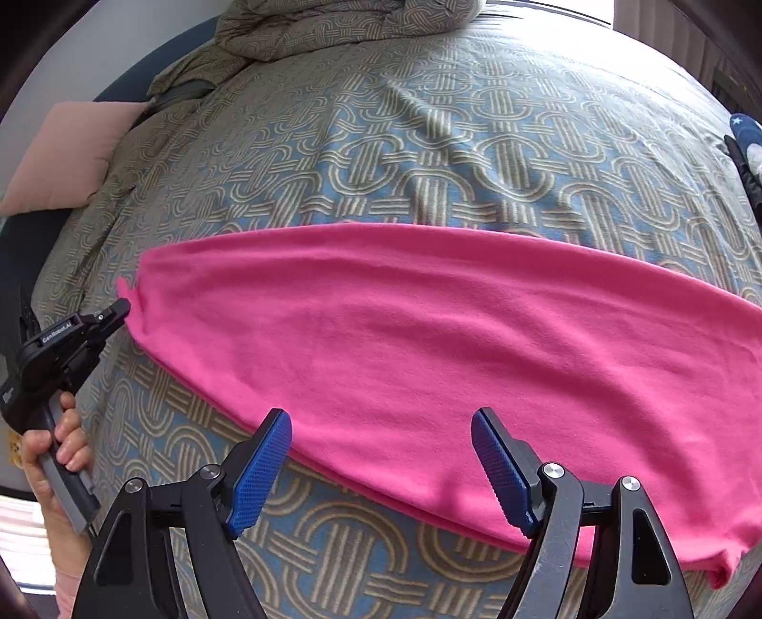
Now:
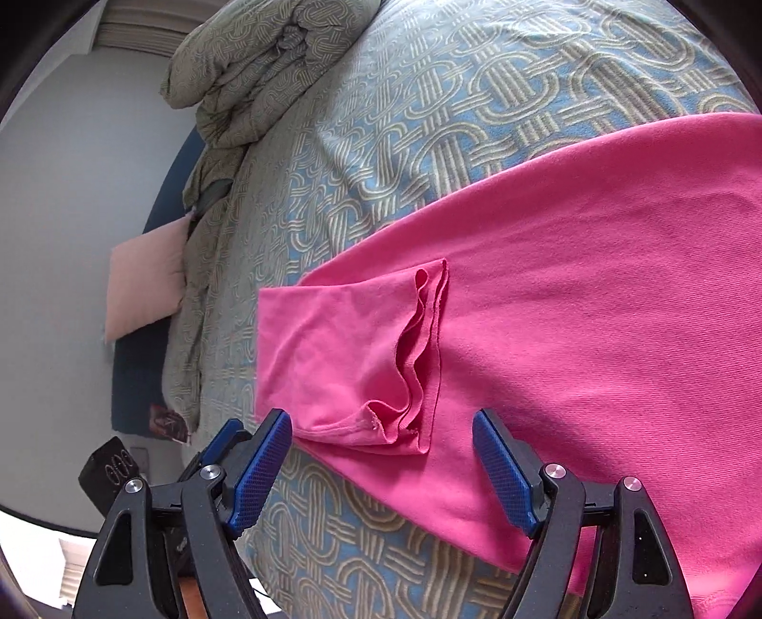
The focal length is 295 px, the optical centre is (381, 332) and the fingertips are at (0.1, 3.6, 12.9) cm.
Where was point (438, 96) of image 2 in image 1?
[583, 151]
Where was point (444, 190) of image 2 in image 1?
[600, 243]
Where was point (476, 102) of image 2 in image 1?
[620, 184]
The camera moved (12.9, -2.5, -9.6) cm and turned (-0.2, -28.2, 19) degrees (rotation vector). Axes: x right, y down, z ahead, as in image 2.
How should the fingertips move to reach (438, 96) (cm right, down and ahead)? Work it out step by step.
Match in image 1: (583, 151)
Lens distortion: too large to triangulate
Depth ~ 18.0 cm
Right of the camera ~ 4.7 cm
Down from the camera ~ -19.4 cm
Offset = (right, down, depth) - fingertips = (4.7, -19.4, 18.0) - (0.1, 3.6, 12.9) = (4.6, -23.0, 5.1) cm
Is that point where the fingertips would close? no
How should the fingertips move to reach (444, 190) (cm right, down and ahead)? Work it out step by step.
Match in image 1: (600, 243)
Lens distortion: too large to triangulate
Depth ~ 16.5 cm
Right of the camera ~ 3.9 cm
Down from the camera ~ -8.8 cm
Offset = (right, down, depth) - fingertips = (3.9, -8.8, 16.5) - (0.1, 3.6, 12.9) = (3.8, -12.4, 3.6) cm
Is that point where the fingertips would close? no
